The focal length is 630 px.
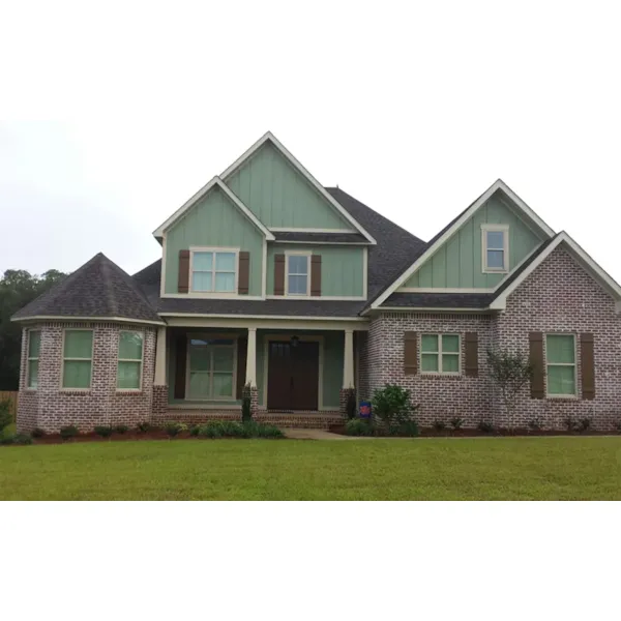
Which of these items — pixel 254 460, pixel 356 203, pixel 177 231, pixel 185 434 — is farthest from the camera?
pixel 356 203

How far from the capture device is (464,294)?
59.1ft

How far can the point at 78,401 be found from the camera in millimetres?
16812

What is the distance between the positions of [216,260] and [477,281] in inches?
319

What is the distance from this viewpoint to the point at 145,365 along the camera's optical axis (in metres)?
18.0

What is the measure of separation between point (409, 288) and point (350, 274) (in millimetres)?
3085

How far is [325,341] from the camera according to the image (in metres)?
21.2

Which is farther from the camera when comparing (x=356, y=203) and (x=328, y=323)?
(x=356, y=203)

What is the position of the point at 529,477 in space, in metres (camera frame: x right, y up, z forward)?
(3.36, -2.57, 9.62)

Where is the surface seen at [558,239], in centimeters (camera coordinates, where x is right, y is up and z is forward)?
(664, 190, 1680)

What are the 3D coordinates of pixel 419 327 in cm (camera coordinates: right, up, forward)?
(308, -48, 1769)

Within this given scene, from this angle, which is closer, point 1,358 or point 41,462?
point 41,462

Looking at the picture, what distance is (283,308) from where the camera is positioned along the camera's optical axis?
19.5 meters

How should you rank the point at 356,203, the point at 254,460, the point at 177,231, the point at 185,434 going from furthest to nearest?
the point at 356,203 → the point at 177,231 → the point at 185,434 → the point at 254,460

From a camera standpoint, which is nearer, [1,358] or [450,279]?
[450,279]

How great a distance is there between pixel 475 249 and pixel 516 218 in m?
1.57

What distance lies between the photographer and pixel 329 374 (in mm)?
21016

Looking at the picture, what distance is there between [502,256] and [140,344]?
10.8 metres

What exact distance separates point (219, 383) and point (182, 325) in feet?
8.91

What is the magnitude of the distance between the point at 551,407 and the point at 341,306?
689 cm

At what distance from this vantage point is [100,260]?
1914 centimetres

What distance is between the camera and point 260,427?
16.1 meters

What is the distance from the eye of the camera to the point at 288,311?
761 inches
